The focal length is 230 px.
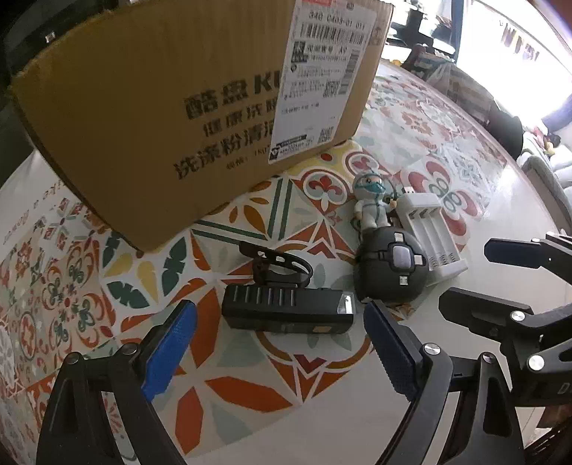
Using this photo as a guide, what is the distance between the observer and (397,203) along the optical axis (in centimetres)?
17.2

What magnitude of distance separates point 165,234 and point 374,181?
0.16m

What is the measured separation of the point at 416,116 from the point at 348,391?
362mm

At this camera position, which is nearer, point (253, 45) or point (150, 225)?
point (253, 45)

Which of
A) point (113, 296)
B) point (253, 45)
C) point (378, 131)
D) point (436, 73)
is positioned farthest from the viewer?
point (436, 73)

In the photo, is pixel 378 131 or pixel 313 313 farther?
pixel 378 131

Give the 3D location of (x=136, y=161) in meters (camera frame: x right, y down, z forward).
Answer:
(-0.074, -0.036, 0.092)

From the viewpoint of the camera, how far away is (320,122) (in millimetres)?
167

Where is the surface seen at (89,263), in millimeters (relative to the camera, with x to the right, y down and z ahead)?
(-170, 25, 142)

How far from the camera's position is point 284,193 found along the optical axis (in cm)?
18.3

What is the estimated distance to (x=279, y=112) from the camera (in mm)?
132

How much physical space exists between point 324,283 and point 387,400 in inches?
3.81

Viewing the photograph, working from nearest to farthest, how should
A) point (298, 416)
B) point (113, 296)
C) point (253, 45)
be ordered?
point (253, 45), point (298, 416), point (113, 296)

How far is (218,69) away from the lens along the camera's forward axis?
8.3cm

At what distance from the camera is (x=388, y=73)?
1.198 feet

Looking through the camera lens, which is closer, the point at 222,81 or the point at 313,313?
the point at 222,81

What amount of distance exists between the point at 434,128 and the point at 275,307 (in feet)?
1.12

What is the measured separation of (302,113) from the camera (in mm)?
146

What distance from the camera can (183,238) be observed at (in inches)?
6.27

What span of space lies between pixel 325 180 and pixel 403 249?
0.298 feet

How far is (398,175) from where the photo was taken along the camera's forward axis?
20.4cm

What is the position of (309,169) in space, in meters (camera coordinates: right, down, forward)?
(0.021, -0.056, 0.197)

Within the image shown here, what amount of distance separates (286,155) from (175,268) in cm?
12.0
